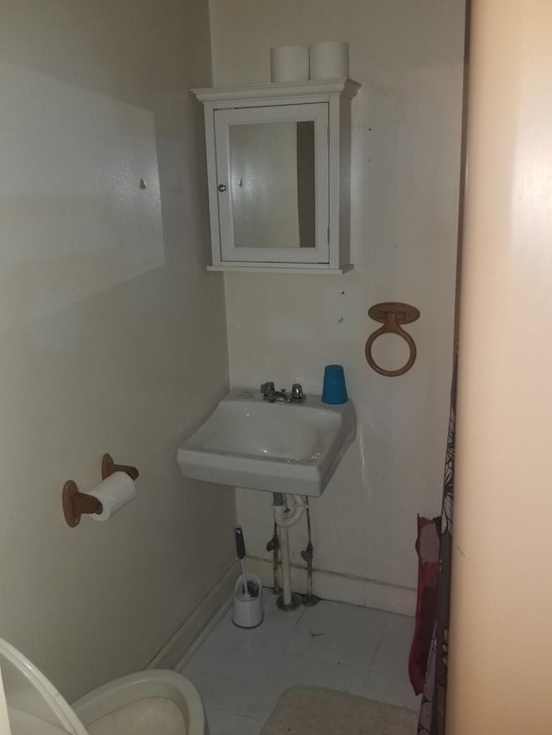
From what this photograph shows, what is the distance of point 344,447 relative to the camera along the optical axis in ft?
6.80

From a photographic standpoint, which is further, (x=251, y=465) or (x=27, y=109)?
(x=251, y=465)

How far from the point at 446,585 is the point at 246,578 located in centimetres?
102

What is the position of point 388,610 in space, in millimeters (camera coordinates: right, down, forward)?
(430, 926, 2318)

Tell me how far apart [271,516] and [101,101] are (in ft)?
5.30

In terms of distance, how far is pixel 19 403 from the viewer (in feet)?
4.19

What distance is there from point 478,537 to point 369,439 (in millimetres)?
1586

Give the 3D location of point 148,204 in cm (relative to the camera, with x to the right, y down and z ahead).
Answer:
(-36, -46, 169)

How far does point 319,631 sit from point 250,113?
1803 millimetres

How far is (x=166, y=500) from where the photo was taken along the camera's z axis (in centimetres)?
193

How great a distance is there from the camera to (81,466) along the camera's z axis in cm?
149

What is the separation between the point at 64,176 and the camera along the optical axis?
1.35 meters

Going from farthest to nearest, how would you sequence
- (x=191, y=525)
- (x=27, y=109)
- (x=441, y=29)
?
1. (x=191, y=525)
2. (x=441, y=29)
3. (x=27, y=109)

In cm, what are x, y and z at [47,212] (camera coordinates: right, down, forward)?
(-50, -34, 131)

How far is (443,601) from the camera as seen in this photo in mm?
1457

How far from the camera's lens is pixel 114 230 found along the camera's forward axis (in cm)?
155

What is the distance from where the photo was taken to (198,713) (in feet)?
4.46

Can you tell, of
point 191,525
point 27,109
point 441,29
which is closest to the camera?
point 27,109

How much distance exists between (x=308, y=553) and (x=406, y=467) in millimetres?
524

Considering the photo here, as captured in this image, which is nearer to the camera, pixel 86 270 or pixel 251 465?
pixel 86 270

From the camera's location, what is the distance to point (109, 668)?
168 cm

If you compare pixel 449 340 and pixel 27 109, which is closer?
pixel 27 109

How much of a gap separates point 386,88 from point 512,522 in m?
1.62
